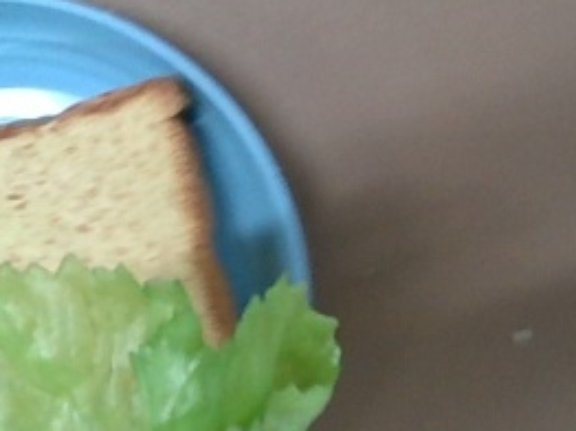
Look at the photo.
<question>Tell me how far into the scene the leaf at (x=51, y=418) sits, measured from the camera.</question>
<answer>16.6 centimeters</answer>
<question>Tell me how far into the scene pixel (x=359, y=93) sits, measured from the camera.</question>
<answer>29.1 centimeters</answer>
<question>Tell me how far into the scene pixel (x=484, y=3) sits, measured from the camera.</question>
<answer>28.5 centimeters</answer>
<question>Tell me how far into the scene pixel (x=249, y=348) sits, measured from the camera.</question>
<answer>17.2 centimeters</answer>
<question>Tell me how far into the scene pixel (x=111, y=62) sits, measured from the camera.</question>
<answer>27.8 centimeters</answer>
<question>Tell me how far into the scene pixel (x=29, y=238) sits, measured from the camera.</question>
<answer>27.2 centimeters</answer>
